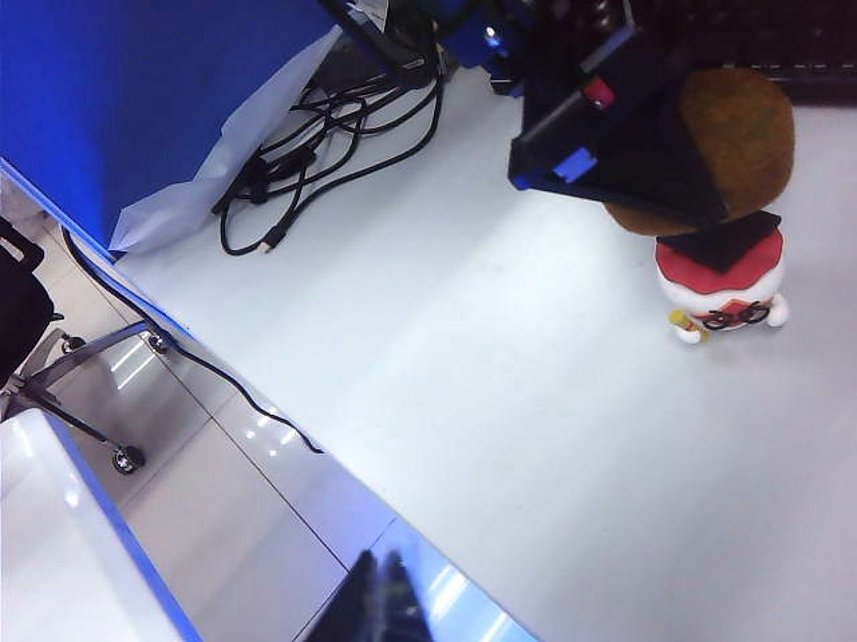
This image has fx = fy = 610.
The remaining forward travel before the fingers are even with the kiwi at <743, 122> is fifteen centimetres.
In the camera picture, the vertical way to aim at the kiwi at <743, 122> is up.
Centering the tool tip on the kiwi at <743, 122> calls for a sideways translation of eleven centimetres to the right.
